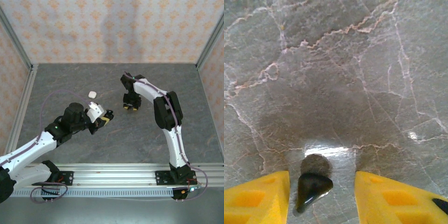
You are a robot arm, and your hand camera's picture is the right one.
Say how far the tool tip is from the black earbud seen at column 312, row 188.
My estimate: 0.9 cm.
